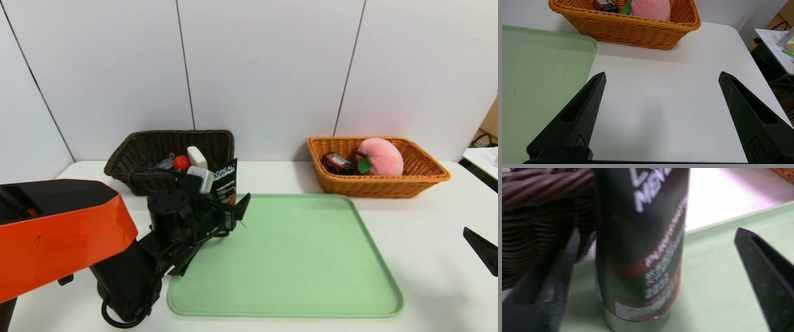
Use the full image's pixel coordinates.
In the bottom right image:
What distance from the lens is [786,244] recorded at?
216 millimetres

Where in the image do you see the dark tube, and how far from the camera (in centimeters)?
[642,218], 7.2 centimeters

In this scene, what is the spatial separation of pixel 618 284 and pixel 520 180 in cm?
5.4

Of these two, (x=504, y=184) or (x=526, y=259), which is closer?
(x=504, y=184)

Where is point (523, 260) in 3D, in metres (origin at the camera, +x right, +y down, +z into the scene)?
(-0.072, 0.006, 0.130)

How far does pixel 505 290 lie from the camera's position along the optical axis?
6.13 inches

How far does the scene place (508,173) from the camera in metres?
0.080

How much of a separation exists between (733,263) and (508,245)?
0.531 ft

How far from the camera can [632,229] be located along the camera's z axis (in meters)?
0.074

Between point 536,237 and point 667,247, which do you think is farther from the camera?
point 536,237

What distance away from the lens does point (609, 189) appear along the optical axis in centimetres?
6.2

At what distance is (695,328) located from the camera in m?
0.154

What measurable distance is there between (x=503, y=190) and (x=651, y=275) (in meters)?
0.062

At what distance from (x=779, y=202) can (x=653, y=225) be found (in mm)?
246

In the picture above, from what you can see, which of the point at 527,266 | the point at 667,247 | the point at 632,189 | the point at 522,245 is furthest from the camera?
the point at 527,266

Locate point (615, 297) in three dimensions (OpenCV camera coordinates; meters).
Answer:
(-0.014, 0.021, 0.104)

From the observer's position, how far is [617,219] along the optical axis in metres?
0.070

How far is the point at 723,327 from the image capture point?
0.157 metres

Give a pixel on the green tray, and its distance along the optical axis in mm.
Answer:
(724, 301), 169 mm
